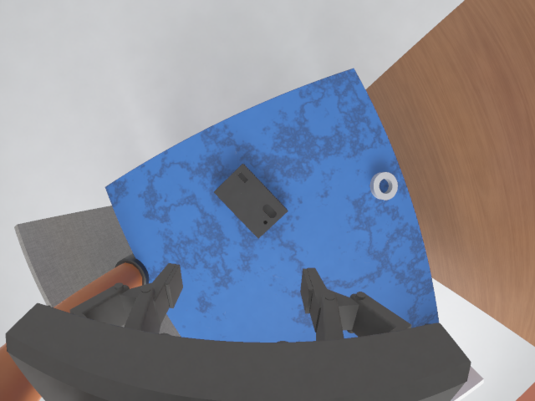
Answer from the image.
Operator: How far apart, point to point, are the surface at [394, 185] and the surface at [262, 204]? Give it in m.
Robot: 0.277
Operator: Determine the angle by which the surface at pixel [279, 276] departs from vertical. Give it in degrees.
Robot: 90
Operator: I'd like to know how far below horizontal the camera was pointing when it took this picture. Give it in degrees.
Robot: 85
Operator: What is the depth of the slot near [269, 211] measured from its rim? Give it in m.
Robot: 0.006
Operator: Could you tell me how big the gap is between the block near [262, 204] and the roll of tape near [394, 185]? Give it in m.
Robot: 0.182
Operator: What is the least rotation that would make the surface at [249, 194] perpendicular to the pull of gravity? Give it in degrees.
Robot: 0
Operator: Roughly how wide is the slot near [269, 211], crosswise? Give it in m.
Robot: 0.016
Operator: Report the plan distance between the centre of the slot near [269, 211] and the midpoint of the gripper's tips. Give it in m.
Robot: 0.016
